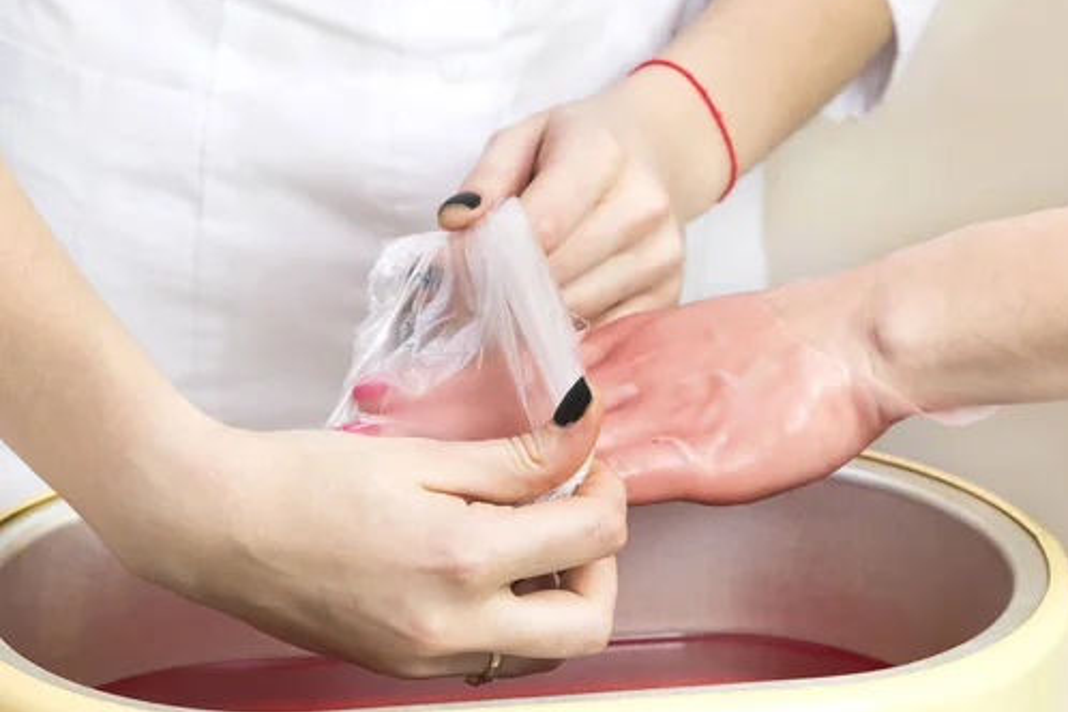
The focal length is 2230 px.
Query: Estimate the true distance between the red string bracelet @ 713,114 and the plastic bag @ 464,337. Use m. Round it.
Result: 0.16
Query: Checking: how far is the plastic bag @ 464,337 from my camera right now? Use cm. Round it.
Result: 63
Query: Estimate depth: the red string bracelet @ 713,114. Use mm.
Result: 753
